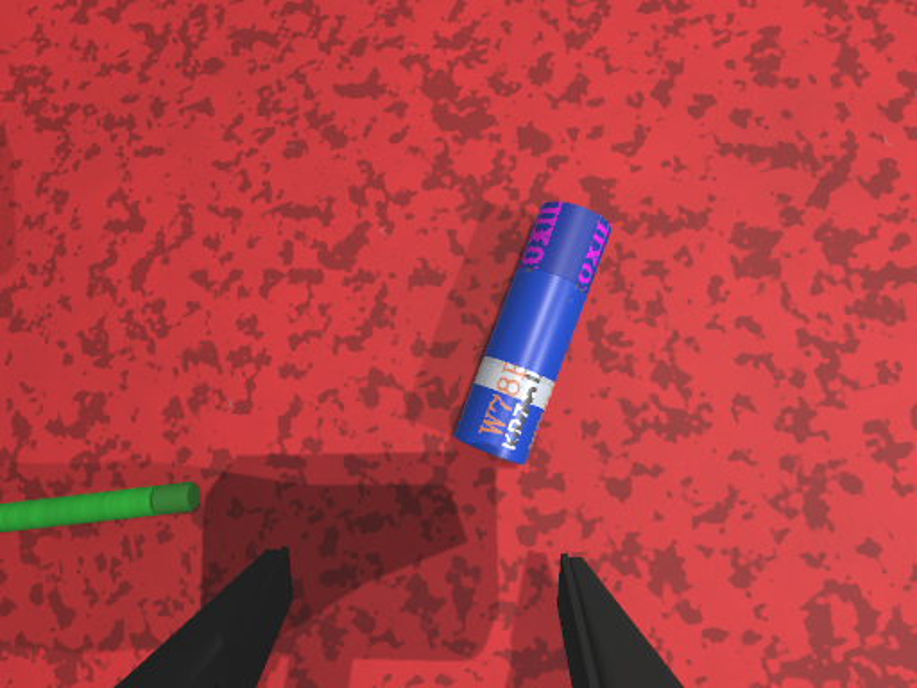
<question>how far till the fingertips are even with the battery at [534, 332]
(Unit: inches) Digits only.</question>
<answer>1.3</answer>
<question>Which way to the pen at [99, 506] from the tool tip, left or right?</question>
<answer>left</answer>
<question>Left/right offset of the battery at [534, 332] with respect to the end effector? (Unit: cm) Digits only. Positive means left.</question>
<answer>-2.7</answer>
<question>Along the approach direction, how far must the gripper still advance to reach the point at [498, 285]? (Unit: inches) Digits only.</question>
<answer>2.4</answer>
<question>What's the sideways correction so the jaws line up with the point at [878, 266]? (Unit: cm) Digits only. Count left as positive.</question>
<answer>-12.3</answer>
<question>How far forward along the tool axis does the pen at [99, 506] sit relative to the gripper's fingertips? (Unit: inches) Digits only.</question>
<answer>1.5</answer>
